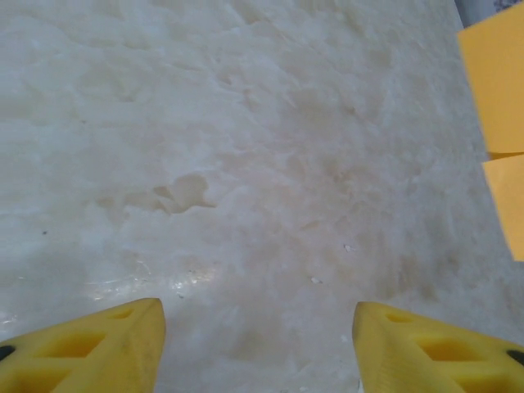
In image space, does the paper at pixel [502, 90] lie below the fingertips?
no

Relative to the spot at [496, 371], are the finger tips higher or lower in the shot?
higher

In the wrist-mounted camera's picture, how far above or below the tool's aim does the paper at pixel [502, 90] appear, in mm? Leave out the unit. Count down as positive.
-42

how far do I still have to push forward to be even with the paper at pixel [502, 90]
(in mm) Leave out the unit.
169

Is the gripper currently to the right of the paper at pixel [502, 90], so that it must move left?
no

